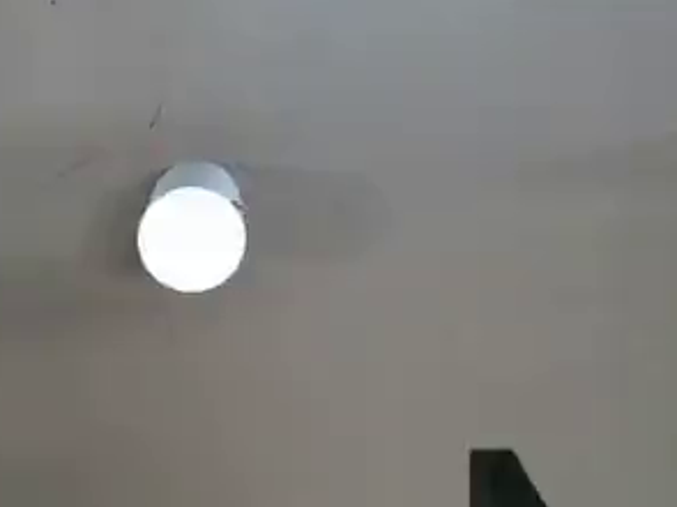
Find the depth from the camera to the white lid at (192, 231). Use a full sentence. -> In this image, the depth of the white lid at (192, 231) is roughly 482 millimeters.
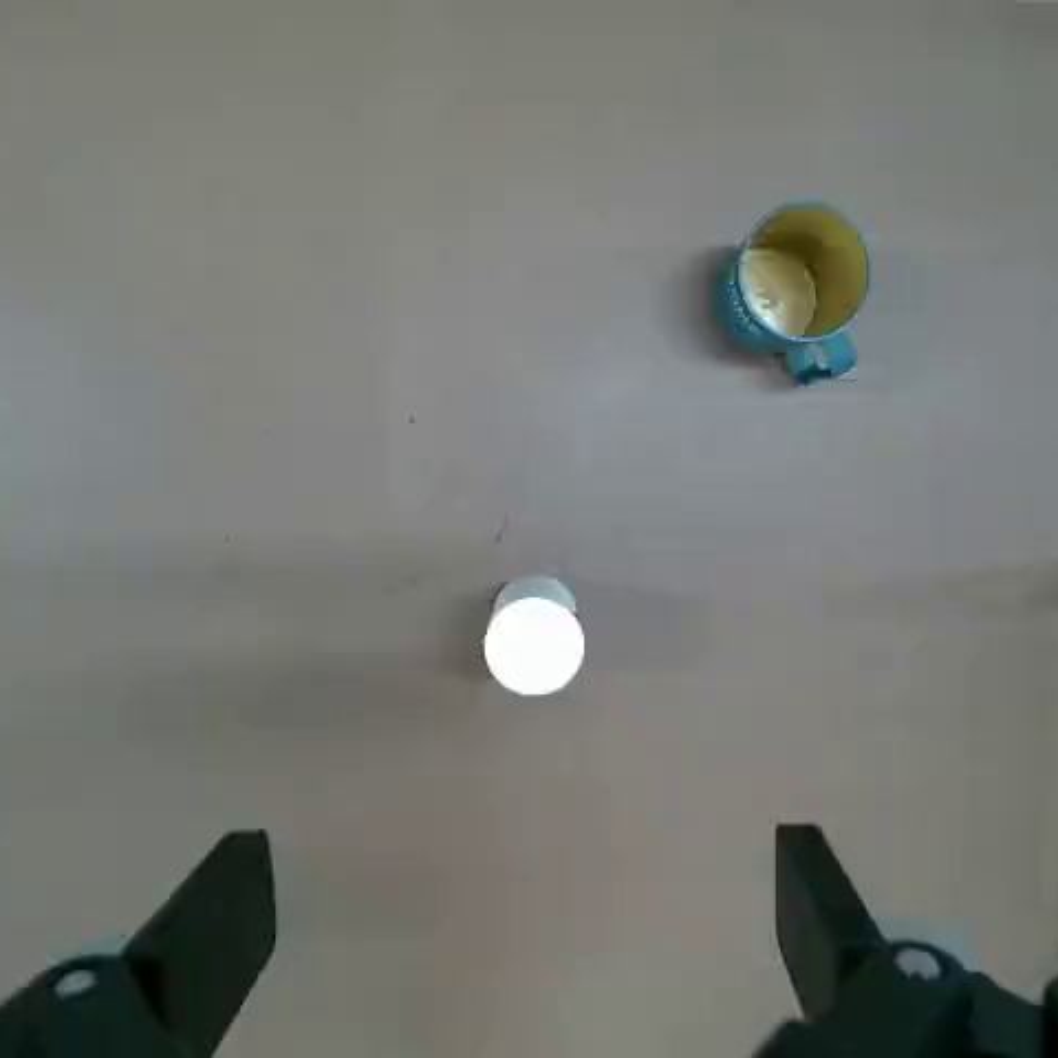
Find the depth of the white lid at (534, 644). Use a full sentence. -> In this image, the depth of the white lid at (534, 644) is roughly 489 millimeters.
